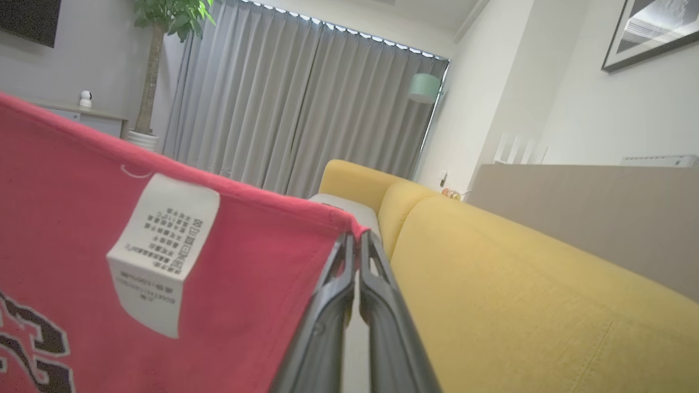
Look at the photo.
The depth of the spot at (410, 173) is 3.57 m.
The estimated depth of the spot at (358, 196) from the camera is 2.70 m.
Along the camera's viewing axis, the spot at (280, 96) is 3.56 m out.
The distance between the lens and the spot at (73, 80) is 2.33 m.
The direct distance between the spot at (73, 80) and the spot at (358, 196) works out to 2.52 m.
From where the picture was taken, the spot at (185, 112) is about 3.64 m away.
